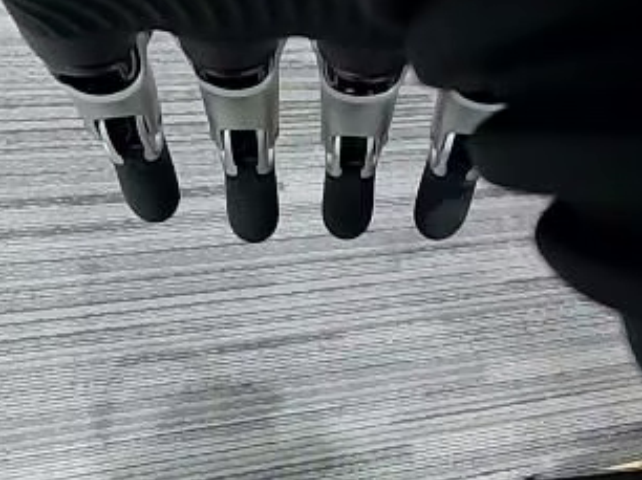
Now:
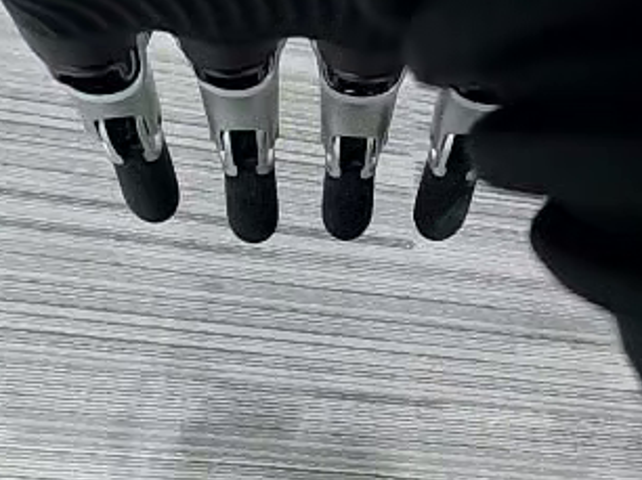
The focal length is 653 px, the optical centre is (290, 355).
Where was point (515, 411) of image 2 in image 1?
[409, 324]
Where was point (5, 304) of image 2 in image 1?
out of view
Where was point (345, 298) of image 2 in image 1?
[232, 251]
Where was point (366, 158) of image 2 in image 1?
on the gripper
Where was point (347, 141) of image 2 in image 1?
on the gripper
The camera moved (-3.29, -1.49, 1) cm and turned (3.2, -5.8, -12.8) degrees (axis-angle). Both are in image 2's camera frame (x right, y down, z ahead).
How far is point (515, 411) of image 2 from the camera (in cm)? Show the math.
In image 1: (409, 324)
Lens distortion: small
Corrected for the turn = (409, 324) rotated by (-3.2, 5.8, 12.8) degrees = (478, 395)
Parallax in x = 478 - 515 = -37 px
Pixels from centre = 478 - 290 = 188 px
Depth = (focal length * move right - pixels from centre * move ahead) / parallax = (653 * (-3.29) - 188 * 1) / (-37) = (-2148.37 - 188) / (-37) = -2336.37 / (-37) = 63.1 cm
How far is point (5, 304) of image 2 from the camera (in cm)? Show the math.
In image 1: out of view, so can't triangulate
Depth ~ 57.2 cm
